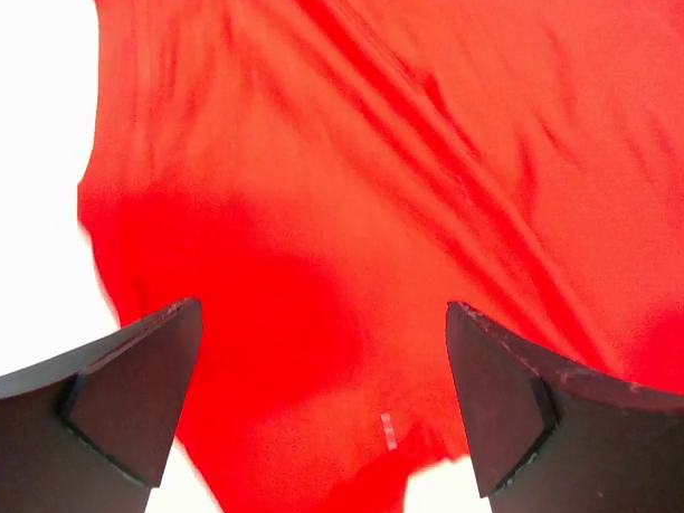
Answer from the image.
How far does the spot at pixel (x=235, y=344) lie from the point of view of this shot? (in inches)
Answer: ~10.4 inches
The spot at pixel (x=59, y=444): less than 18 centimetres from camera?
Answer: yes
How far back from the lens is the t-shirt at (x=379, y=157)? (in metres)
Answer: ~0.268 metres
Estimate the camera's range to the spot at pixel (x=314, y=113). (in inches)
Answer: ~10.0 inches
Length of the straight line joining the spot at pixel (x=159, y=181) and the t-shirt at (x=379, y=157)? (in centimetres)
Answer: ~12.8 centimetres
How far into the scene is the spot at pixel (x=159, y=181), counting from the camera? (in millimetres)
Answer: ~238 millimetres
